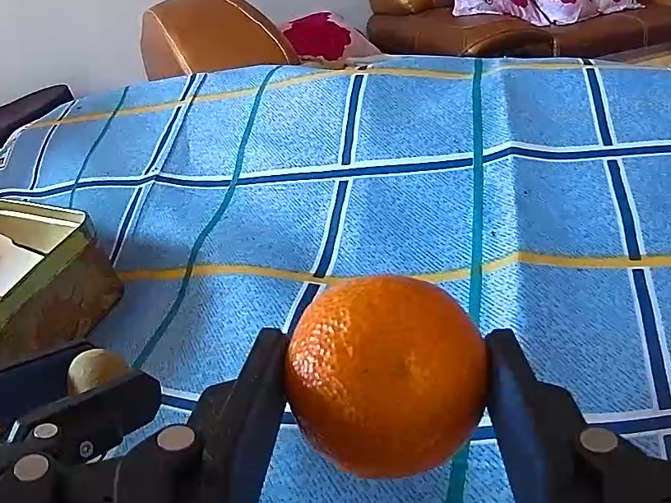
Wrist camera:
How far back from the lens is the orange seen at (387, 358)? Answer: around 9.8 centimeters
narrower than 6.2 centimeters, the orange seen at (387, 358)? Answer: yes
